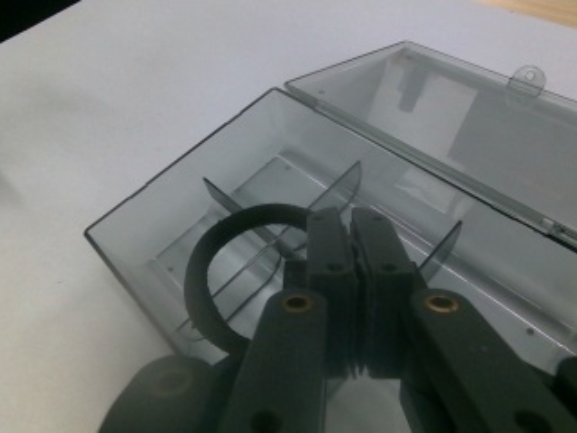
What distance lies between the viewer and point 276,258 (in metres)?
0.20

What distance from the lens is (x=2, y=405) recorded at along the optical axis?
19.0 cm

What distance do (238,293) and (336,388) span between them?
0.07 metres

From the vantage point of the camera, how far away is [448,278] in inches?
6.91

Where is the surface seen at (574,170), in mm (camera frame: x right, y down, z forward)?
(150, -24, 197)

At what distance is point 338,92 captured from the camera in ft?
0.87

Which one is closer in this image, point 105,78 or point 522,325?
point 522,325

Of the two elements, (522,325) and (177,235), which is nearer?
(522,325)

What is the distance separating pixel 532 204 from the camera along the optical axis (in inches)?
7.52

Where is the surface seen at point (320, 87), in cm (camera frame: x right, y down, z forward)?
(2.2, -9.0, 27.2)

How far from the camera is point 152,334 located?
7.67 inches

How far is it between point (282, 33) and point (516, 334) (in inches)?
10.84

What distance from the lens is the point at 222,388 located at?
5.8cm

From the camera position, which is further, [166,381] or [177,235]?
[177,235]

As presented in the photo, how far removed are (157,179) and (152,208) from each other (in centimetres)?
1.6

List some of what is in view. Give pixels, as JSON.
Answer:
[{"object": "black ring", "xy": [201, 271]}]

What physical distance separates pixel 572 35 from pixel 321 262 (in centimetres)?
28.5

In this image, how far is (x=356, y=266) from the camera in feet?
0.28
